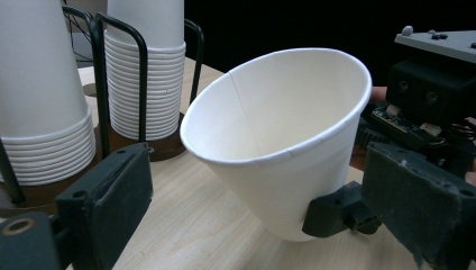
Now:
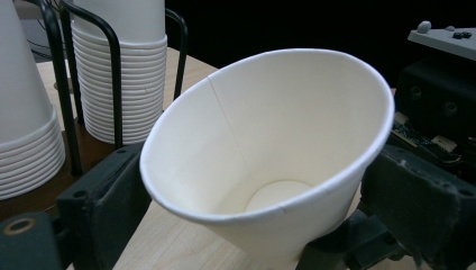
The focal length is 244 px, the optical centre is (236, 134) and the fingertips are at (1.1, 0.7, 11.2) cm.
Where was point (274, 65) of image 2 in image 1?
[282, 62]
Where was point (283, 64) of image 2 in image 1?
[289, 61]
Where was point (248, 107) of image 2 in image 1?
[262, 96]
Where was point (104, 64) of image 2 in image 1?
[133, 67]
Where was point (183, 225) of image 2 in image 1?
[201, 210]
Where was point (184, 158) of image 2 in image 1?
[210, 136]
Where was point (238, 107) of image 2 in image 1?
[253, 96]
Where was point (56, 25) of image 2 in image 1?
[98, 33]
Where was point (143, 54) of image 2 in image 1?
[165, 58]
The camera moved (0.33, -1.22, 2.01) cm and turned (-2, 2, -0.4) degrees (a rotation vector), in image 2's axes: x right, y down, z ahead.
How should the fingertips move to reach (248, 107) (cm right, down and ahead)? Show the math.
Same point in image 1: (262, 96)
Lens distortion: small
Corrected for the turn = (262, 96) rotated by (2, -2, 0.4) degrees = (254, 88)
Parallax in y = 88 − 107 = -19 px
Pixels from centre = 88 − 134 = -46 px
Depth = (focal length × move down − pixels from centre × move ahead) / parallax = (244 × (-1.22) − (-46) × 2.01) / (-19) = (-297.68 − (-92.46)) / (-19) = -205.22 / (-19) = 10.8 cm
Right of the camera = (x − centre x) × depth / focal length = (248 − 236) × 10.8 / 244 = 0.5 cm
Down from the camera = (y − centre y) × depth / focal length = (107 − 134) × 10.8 / 244 = -1.2 cm
Offset = (right, down, depth) − fingertips = (0.5, -1.2, 10.8) − (1.1, 0.7, 11.2) = (-0.6, -1.9, -0.4) cm
Between the fingers? no
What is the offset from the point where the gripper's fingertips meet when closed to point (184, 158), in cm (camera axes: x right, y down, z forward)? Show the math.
Same point in image 1: (210, 136)
Lens distortion: small
Corrected for the turn = (210, 136) rotated by (2, -2, 0.4) degrees = (201, 127)
Parallax in y = 127 − 158 = -31 px
Pixels from centre = 127 − 134 = -7 px
Depth = (focal length × move down − pixels from centre × move ahead) / parallax = (244 × (-1.22) − (-7) × 2.01) / (-31) = (-297.68 − (-14.07)) / (-31) = -283.61 / (-31) = 9.1 cm
Right of the camera = (x − centre x) × depth / focal length = (184 − 236) × 9.1 / 244 = -1.9 cm
Down from the camera = (y − centre y) × depth / focal length = (158 − 134) × 9.1 / 244 = 0.9 cm
Offset = (right, down, depth) − fingertips = (-1.9, 0.9, 9.1) − (1.1, 0.7, 11.2) = (-3.0, 0.2, -2.1) cm
Between the fingers? maybe
